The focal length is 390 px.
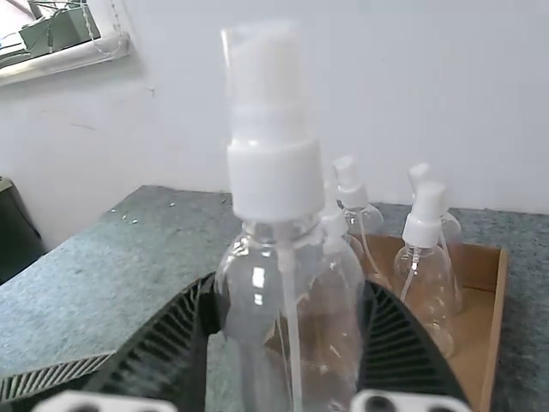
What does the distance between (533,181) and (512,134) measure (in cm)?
7.0

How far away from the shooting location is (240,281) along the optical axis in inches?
4.25

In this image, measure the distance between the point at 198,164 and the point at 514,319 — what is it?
591 mm

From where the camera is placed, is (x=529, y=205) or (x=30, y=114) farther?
(x=30, y=114)

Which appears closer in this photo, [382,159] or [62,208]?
[382,159]

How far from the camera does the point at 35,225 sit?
1.326 meters

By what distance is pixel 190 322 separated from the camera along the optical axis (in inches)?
4.07

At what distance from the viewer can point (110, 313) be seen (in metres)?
0.525

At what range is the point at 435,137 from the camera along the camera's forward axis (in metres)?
0.524

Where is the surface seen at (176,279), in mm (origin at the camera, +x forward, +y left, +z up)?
(550, 150, -103)

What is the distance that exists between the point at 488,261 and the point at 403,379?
35.4 cm

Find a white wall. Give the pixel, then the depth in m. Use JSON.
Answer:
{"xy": [446, 77], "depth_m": 0.471}

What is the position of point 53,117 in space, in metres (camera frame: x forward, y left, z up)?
(0.887, 0.522, 0.205)

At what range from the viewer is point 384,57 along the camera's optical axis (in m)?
0.487

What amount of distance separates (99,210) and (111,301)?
1.935ft

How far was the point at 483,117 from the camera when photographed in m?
0.478

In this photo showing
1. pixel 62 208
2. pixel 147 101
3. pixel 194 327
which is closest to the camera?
pixel 194 327

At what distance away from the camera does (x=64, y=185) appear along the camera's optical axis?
3.500ft
